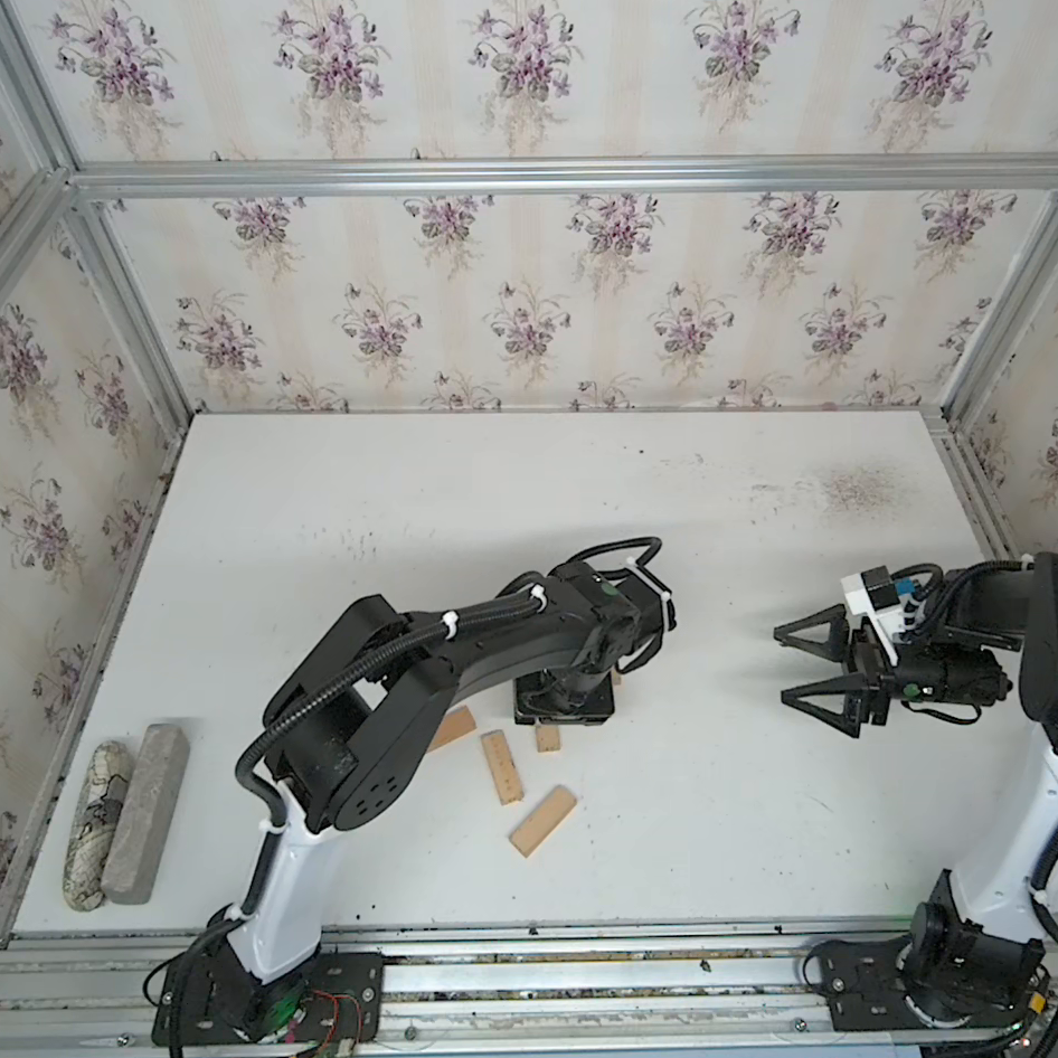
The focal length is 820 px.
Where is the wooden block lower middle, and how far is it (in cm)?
(506, 781), 86.5 cm
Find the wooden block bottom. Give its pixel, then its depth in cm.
(532, 830), 83.9 cm
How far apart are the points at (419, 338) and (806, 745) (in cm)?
73.6
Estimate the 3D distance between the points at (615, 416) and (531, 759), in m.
0.559
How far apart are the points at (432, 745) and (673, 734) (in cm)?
45.6
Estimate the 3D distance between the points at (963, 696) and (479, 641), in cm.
51.2
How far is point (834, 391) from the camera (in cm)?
126.3
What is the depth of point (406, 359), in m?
1.204
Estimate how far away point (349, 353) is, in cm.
118.7
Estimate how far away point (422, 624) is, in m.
0.548
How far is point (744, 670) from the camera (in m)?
0.970
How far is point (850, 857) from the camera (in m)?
0.831
